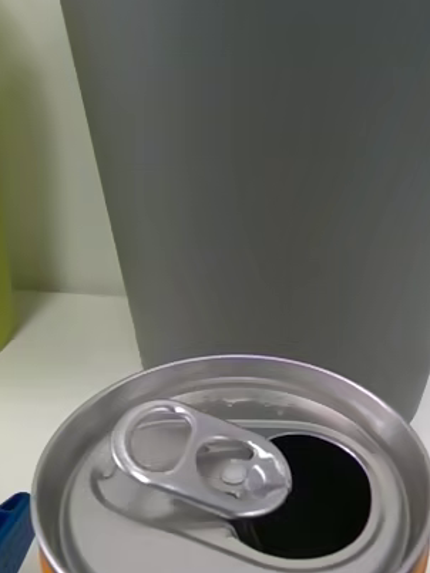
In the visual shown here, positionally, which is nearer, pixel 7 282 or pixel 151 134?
pixel 151 134

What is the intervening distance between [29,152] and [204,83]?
0.257m

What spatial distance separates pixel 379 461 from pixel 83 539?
41 millimetres

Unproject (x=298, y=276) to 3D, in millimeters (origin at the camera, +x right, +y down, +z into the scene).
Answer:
(32, -4, 212)

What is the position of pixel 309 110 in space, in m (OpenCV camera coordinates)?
(0.030, -0.056, 0.181)

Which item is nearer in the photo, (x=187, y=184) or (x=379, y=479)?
(x=379, y=479)

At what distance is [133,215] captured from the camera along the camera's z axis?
0.230 m

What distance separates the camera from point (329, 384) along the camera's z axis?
0.092 m

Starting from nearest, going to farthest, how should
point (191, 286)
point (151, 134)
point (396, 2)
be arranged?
point (396, 2), point (151, 134), point (191, 286)

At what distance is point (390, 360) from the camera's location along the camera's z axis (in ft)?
0.795

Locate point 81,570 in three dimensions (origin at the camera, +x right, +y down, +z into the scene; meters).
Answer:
(-0.015, 0.032, 0.060)

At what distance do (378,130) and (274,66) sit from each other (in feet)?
0.133

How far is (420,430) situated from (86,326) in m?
0.232

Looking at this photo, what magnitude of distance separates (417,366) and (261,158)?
0.135 meters

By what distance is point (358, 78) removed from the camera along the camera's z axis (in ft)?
0.580

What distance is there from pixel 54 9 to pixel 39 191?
0.388 feet

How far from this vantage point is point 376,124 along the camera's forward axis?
0.186 meters

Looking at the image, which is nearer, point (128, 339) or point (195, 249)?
point (195, 249)

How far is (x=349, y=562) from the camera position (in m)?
0.060

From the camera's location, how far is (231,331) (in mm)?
230

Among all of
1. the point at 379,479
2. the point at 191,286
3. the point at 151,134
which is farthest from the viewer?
the point at 191,286

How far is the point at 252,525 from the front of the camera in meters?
0.067

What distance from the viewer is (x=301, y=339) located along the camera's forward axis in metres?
0.226
